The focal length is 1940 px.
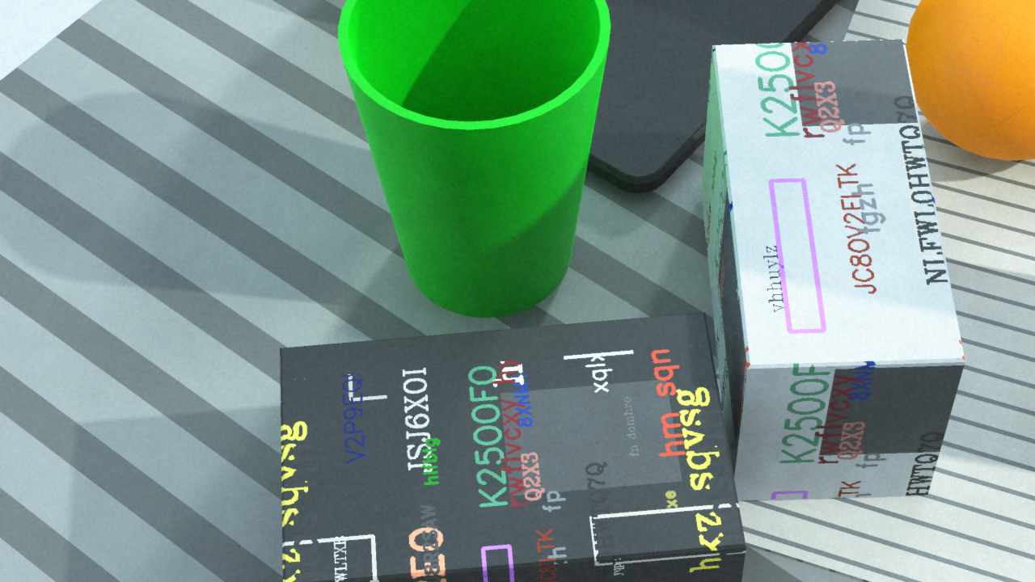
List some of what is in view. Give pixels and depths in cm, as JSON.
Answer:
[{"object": "cup", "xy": [486, 176], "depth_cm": 57.2}]

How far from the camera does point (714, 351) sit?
0.635 meters

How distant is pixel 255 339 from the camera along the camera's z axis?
643mm

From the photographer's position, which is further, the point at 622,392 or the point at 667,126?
the point at 667,126

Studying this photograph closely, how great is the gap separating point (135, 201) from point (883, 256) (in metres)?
0.267

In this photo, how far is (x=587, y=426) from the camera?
1.791 ft

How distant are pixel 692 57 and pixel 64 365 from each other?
24.6 centimetres

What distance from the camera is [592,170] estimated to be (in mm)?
677

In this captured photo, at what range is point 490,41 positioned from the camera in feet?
2.055

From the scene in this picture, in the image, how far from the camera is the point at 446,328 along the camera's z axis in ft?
2.110

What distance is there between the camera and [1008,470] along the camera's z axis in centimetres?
60.4

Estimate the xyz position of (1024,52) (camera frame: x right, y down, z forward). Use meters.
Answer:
(0.164, -0.077, 0.627)

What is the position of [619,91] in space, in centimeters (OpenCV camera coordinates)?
(3.6, -7.1, 69.1)

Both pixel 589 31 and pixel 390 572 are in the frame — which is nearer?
pixel 390 572

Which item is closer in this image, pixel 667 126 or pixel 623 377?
pixel 623 377

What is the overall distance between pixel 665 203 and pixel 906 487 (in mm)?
137

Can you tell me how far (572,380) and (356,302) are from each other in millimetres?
120

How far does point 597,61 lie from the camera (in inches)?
22.25
